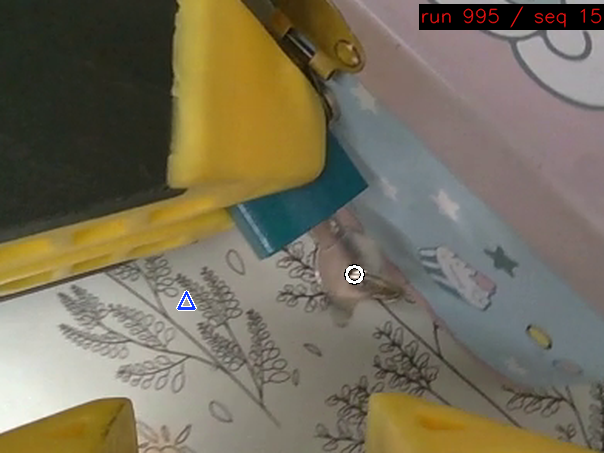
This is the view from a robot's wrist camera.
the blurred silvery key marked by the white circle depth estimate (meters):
0.158
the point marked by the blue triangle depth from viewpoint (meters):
0.152
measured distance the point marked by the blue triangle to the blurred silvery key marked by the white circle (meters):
0.044
